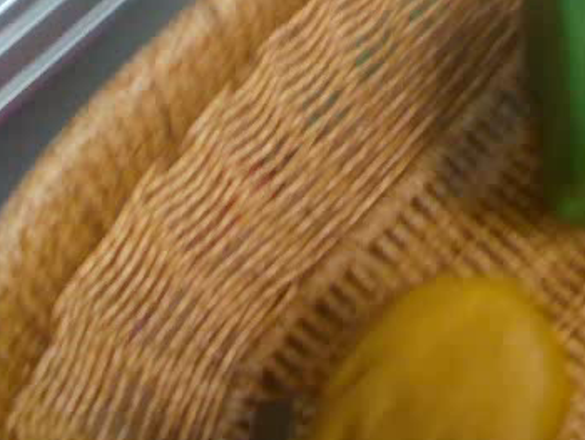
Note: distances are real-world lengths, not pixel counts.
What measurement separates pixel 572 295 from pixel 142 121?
121 mm

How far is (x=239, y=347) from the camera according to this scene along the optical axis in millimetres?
250

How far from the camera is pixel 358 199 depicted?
265mm

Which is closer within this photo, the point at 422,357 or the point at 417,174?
the point at 422,357

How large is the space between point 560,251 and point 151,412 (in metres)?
0.12

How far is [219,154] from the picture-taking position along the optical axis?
24.2 cm

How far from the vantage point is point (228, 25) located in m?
0.23

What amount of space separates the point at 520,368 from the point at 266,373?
0.07 meters

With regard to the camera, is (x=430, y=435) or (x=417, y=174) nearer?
(x=430, y=435)

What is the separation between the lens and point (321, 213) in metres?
0.26

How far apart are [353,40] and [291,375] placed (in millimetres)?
87

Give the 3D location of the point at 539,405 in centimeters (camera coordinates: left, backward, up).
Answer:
(-5.0, -20.2, -3.8)

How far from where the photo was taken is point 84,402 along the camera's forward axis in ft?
0.74

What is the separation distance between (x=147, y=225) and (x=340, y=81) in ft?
0.21

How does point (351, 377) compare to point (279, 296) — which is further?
point (279, 296)

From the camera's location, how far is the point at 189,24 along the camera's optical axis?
8.58 inches

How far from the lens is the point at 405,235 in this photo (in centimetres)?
26.8

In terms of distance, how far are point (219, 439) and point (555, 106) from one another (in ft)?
0.37

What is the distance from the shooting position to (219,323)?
0.25m

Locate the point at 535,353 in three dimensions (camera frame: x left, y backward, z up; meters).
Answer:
(-0.050, -0.207, -0.028)

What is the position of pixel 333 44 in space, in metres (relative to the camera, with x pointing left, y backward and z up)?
(-0.010, -0.256, 0.044)
